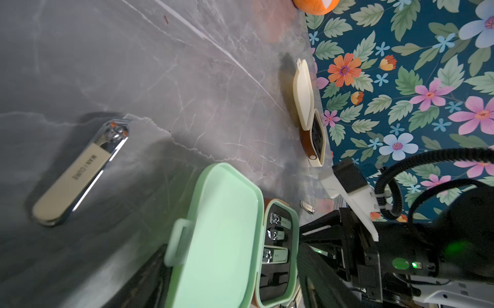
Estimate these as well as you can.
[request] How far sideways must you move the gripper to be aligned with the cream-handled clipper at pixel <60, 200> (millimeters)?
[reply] left 85
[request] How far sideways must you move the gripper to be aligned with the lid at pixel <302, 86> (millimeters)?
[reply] right 117
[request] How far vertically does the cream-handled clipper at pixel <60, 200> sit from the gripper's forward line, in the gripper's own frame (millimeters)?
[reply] up 33
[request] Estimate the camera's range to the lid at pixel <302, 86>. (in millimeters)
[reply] 315
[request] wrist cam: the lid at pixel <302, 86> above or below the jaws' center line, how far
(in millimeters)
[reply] up 52
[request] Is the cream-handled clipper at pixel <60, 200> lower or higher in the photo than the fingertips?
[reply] higher
